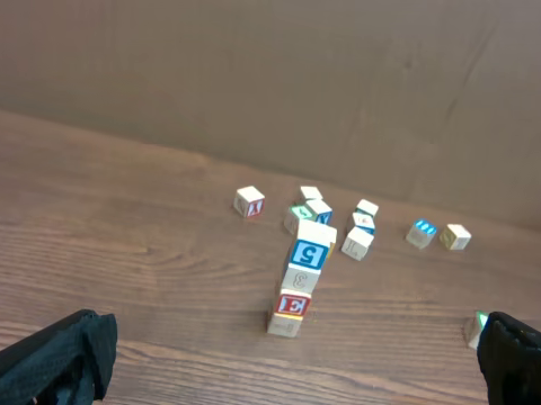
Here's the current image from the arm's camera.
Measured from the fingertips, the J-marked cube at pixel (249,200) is 16.3 inches away.
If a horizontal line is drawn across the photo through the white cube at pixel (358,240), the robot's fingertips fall below it.
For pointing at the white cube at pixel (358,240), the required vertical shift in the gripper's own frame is down.
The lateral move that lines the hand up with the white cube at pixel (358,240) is 3.9 inches to the right.
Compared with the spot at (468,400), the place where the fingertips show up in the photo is higher.
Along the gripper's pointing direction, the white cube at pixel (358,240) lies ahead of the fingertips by 13.9 inches.
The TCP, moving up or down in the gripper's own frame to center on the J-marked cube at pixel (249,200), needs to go 5.8 inches down.
